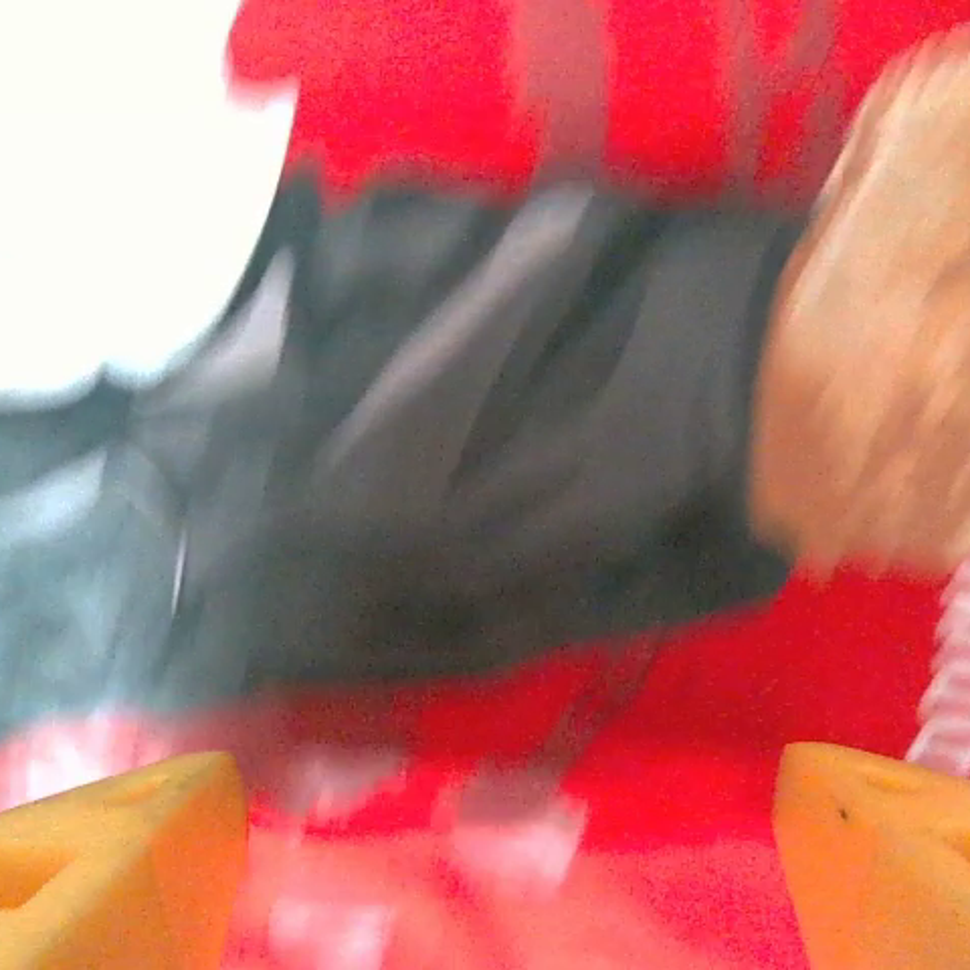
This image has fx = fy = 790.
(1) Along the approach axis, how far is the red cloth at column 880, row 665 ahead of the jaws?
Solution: Approximately 1.1 centimeters.
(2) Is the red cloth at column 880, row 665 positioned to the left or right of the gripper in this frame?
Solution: Pretty sure it's right.
